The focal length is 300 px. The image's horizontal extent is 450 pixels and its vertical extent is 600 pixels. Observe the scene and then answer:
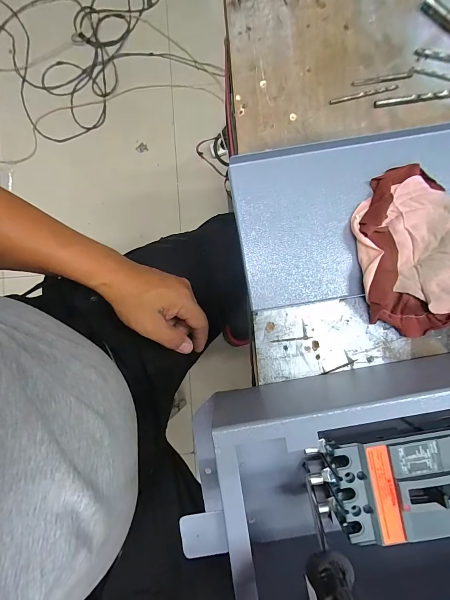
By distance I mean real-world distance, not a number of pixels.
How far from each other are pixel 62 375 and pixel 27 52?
1341 millimetres

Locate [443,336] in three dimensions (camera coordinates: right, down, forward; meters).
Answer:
(0.222, 0.037, 0.307)

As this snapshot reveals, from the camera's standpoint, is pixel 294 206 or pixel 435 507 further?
pixel 294 206

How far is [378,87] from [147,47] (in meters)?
1.03

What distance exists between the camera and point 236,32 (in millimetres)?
322

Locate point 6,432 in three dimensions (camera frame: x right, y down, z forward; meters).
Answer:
(-0.152, 0.092, 0.210)

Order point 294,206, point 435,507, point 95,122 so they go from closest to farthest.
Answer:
point 435,507
point 294,206
point 95,122

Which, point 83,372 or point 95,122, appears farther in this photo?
point 95,122

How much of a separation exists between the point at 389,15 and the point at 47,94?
1.15 metres

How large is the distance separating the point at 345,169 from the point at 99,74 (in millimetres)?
1099

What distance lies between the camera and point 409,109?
0.32m

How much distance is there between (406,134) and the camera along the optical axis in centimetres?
30.3

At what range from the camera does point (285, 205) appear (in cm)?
31.6

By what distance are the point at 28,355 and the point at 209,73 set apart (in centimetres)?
111.7

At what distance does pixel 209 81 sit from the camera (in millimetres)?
1022

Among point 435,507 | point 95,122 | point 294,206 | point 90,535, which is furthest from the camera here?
point 95,122

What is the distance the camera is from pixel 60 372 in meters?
0.27

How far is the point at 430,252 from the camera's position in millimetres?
292

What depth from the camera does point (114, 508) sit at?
0.903 ft

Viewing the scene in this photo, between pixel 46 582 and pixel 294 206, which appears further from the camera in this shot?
pixel 294 206

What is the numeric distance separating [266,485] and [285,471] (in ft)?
0.08

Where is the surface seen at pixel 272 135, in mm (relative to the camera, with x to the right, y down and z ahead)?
(50, -173, 317)

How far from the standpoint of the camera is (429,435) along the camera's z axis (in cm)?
22.7
